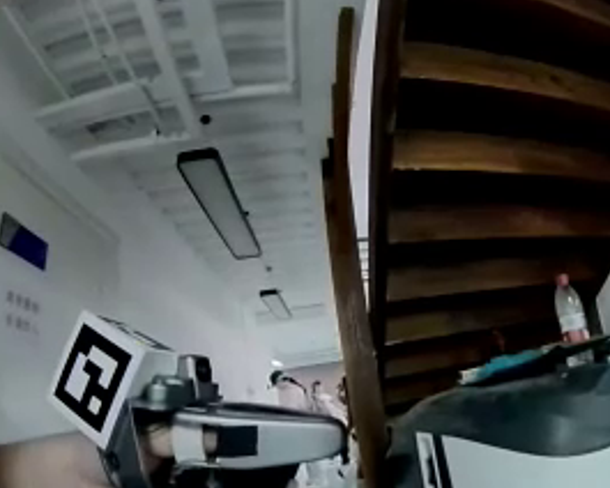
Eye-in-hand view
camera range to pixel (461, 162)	1.12 m.
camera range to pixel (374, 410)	1.47 m.
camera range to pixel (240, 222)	2.45 m.
